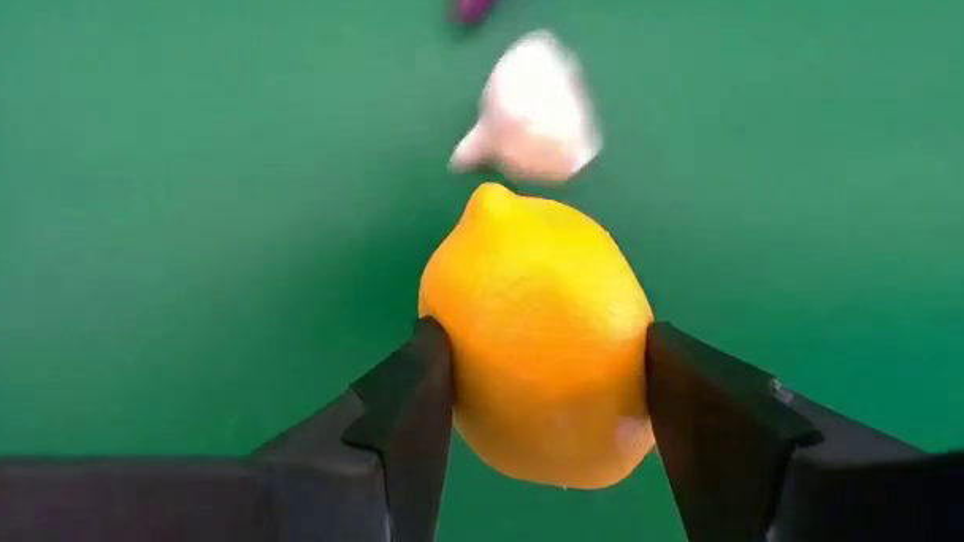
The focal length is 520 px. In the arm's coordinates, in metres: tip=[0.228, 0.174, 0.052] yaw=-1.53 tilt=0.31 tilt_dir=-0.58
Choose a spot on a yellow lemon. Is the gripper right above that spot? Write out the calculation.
Yellow lemon: pixel (536, 336)
Going straight down, the gripper lands at: (543, 351)
Gap right in the image ≈ -0.006 m
Gap up in the image ≈ 0.006 m
Image right, in the arm's axes = (cos(yaw), sin(yaw)) = (cos(-1.53), sin(-1.53)) = (0.041, -0.999)
Image up, in the arm's axes = (-sin(yaw), cos(yaw)) = (0.999, 0.041)
Move = gap right × image right + gap up × image up = -0.006 × (0.041, -0.999) + 0.006 × (0.999, 0.041) = (0.006, 0.006) m
Target = tip + move = (0.228, 0.174) + (0.006, 0.006) = (0.234, 0.180) m
Distance to move = √(0.006² + 0.006²) = 0.008 m
Lined up (within 0.02 m)? 0.008 < 0.02, so yes
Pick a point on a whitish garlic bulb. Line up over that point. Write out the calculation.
Whitish garlic bulb: pixel (530, 106)
Going straight down, the gripper lands at: (543, 351)
Gap right in the image ≈ 0.003 m
Gap up in the image ≈ 0.056 m
Image right, in the arm's axes = (cos(yaw), sin(yaw)) = (cos(-1.53), sin(-1.53)) = (0.041, -0.999)
Image up, in the arm's axes = (-sin(yaw), cos(yaw)) = (0.999, 0.041)
Move = gap right × image right + gap up × image up = 0.003 × (0.041, -0.999) + 0.056 × (0.999, 0.041) = (0.056, -0.001) m
Target = tip + move = (0.228, 0.174) + (0.056, -0.001) = (0.284, 0.173) m
Distance to move = √(0.056² + (-0.001)²) = 0.056 m
Lined up already (within 0.02 m)? 0.056 ≥ 0.02, so no
